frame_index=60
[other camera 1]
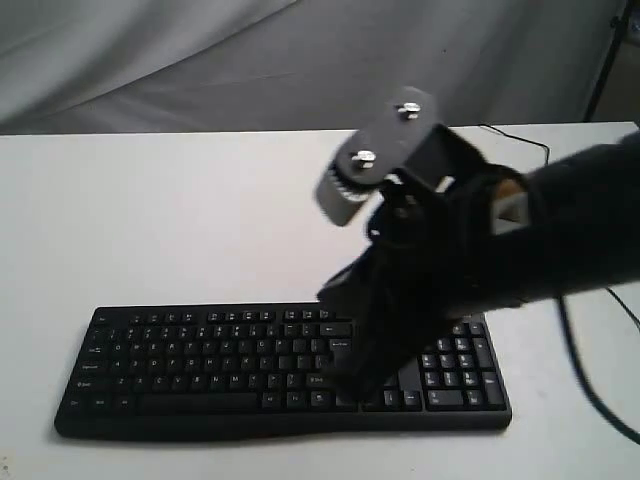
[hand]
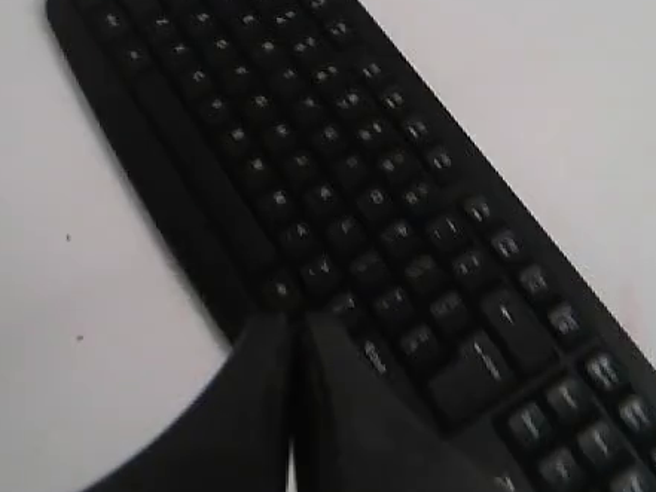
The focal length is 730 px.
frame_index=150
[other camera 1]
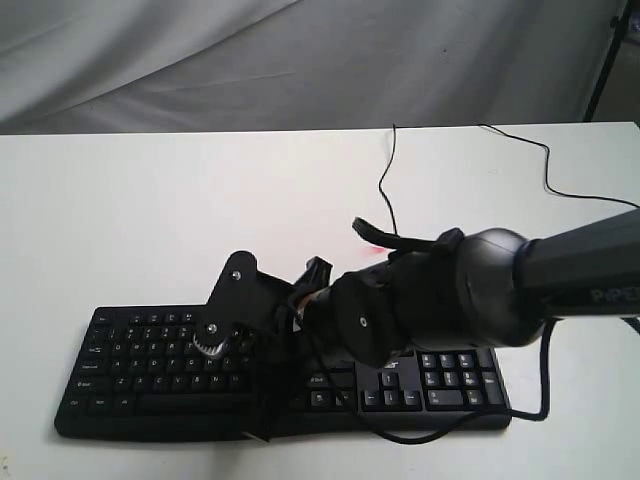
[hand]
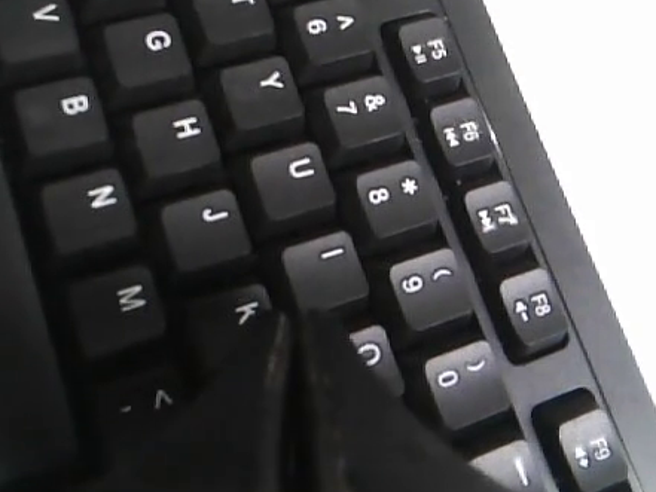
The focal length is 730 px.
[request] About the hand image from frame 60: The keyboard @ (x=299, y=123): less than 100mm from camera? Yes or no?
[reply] No.
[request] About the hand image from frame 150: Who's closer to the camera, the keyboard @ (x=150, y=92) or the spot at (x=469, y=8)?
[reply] The keyboard @ (x=150, y=92) is nearer.
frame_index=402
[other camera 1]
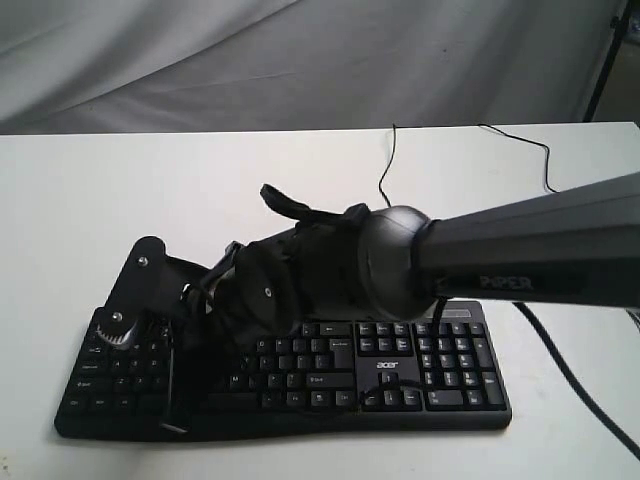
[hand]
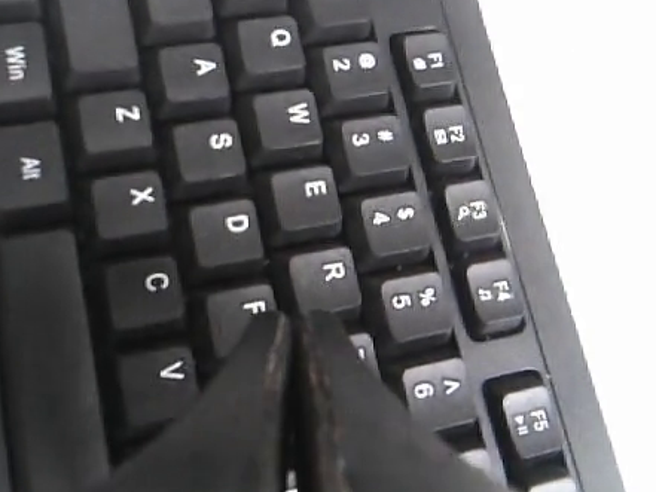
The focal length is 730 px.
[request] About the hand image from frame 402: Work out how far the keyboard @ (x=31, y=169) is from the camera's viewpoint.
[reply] Its depth is about 150mm.
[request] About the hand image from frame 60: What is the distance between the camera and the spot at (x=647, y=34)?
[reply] The spot at (x=647, y=34) sits about 389mm away.
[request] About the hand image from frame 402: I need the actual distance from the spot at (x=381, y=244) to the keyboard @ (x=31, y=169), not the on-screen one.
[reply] roughly 77mm
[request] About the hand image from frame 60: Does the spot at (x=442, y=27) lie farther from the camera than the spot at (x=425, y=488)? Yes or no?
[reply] Yes.
